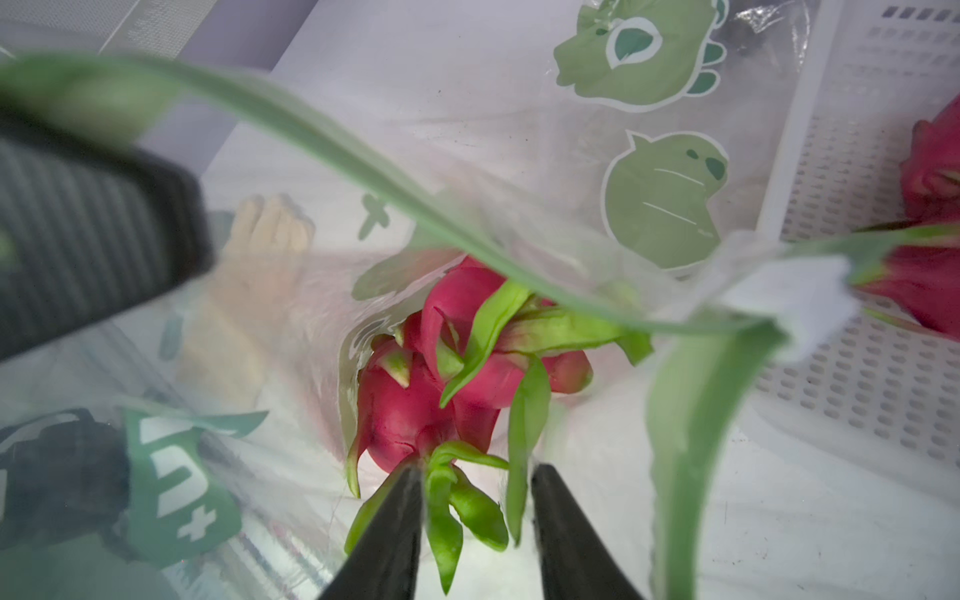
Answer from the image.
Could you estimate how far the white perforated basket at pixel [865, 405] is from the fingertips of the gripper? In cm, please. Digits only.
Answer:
35.4
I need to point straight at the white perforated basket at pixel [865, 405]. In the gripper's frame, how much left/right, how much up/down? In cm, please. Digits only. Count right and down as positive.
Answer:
(30.7, 10.5)
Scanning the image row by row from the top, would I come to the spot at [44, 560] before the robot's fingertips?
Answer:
no
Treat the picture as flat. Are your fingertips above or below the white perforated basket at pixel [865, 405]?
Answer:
below
